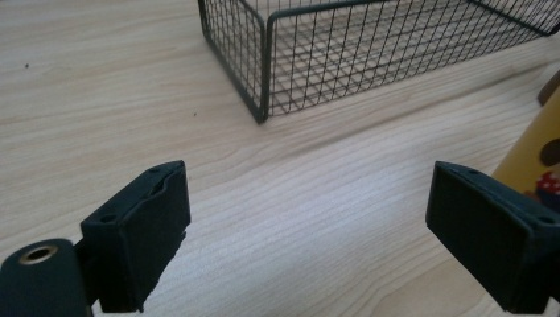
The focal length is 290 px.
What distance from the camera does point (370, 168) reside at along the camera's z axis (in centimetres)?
19.3

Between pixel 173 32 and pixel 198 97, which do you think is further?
pixel 173 32

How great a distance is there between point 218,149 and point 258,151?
0.027m

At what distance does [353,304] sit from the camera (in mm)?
138

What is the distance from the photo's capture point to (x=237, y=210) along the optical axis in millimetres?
168

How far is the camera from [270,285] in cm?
14.2

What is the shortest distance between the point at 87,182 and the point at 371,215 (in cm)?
17.4

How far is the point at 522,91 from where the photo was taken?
10.18 inches

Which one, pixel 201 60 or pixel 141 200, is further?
pixel 201 60

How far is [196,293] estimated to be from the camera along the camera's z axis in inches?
5.43

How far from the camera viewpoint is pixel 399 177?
0.189m

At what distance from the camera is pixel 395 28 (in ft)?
1.069

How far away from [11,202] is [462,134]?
0.304 metres

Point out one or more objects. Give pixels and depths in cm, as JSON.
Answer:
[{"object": "yellow cup", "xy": [538, 152], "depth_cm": 12.1}]

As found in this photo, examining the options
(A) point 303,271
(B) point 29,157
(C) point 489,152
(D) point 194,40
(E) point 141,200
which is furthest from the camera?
(D) point 194,40

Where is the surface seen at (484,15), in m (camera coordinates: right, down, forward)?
(0.256, -0.181, 0.358)

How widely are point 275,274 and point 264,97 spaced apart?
11.2 cm

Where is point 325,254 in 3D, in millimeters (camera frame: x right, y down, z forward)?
(24, 51, 153)
